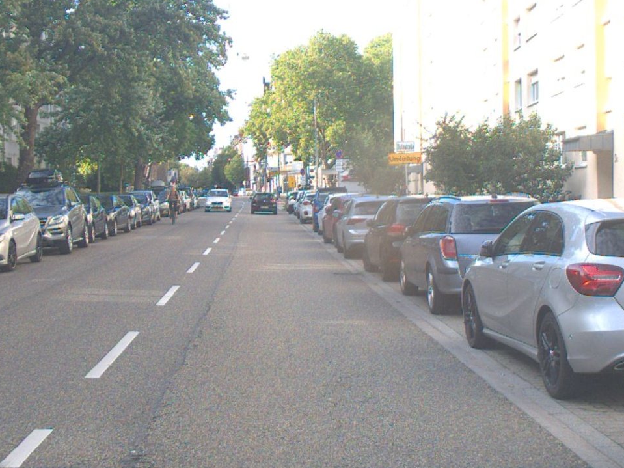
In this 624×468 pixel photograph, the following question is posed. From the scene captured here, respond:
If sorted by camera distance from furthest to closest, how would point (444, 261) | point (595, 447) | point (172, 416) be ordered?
point (444, 261)
point (172, 416)
point (595, 447)

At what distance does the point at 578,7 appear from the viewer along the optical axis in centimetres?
3729

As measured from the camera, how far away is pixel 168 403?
763cm

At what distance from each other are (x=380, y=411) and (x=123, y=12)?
4544cm

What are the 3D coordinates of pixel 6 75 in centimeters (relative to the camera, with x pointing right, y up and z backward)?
(-1215, 602, -4117)

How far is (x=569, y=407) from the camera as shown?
25.5 feet

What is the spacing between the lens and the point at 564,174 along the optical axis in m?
36.7

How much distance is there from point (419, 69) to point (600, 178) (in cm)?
3830

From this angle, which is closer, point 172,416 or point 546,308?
point 172,416

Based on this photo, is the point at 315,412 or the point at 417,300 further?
the point at 417,300

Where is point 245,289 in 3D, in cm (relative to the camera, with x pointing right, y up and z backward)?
(-109, -86, -1724)

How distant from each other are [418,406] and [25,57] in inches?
1456

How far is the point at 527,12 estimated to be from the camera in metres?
46.8

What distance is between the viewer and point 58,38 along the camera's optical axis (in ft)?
138

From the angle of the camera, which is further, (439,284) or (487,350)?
(439,284)

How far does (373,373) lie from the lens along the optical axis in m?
9.12

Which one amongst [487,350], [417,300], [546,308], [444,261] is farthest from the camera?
[417,300]

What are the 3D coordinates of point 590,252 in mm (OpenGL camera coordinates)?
(2047, -127, -7840)

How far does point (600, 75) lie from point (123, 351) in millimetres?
28127

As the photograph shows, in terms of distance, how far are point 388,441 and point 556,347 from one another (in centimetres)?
212

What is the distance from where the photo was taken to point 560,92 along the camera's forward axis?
41.5m

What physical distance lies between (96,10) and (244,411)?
44.9 meters

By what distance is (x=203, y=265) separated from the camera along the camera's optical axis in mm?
22666
